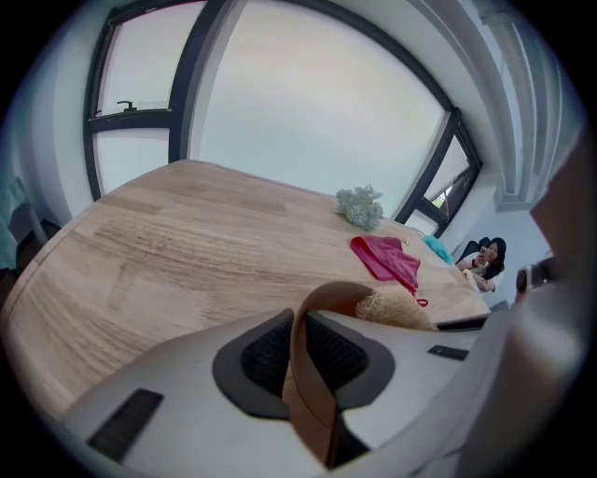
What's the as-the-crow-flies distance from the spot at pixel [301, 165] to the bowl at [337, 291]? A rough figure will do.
79 centimeters
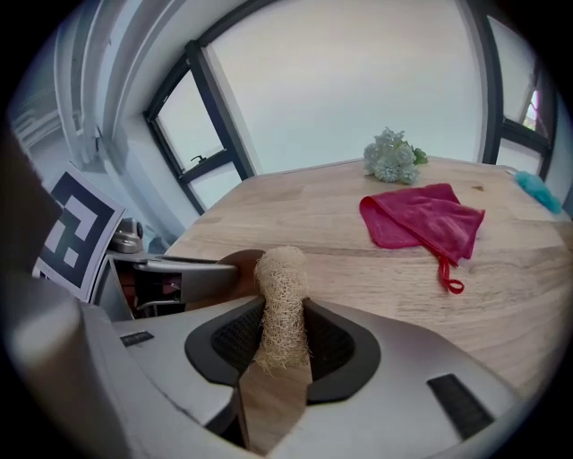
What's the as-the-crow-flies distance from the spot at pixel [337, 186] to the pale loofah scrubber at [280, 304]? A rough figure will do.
29 centimeters
